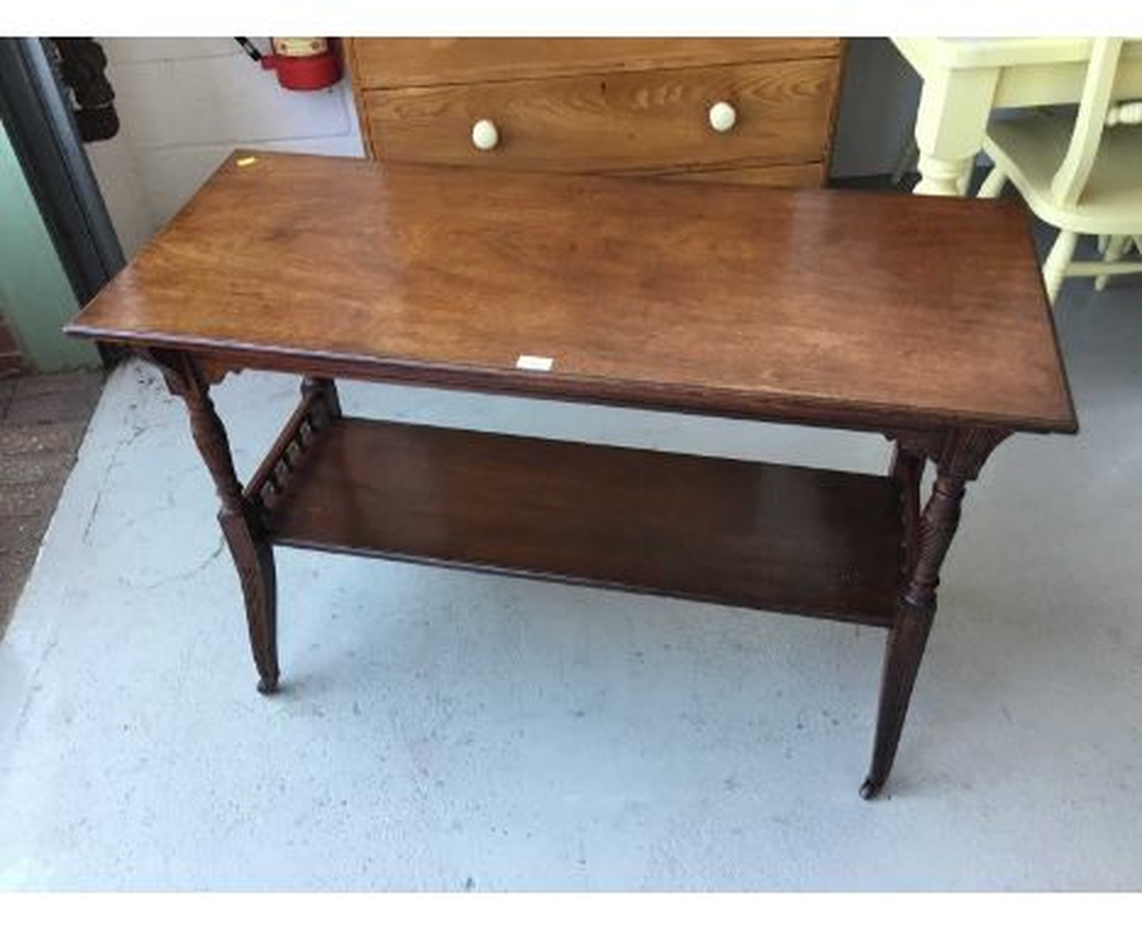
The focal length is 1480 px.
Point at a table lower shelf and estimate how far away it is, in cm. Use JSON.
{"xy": [599, 516], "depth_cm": 211.6}
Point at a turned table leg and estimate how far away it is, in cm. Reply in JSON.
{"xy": [921, 577], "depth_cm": 186.2}
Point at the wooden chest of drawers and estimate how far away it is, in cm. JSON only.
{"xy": [601, 103], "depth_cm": 257.5}
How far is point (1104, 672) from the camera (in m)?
2.229
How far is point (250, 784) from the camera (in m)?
2.132
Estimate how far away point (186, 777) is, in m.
2.144
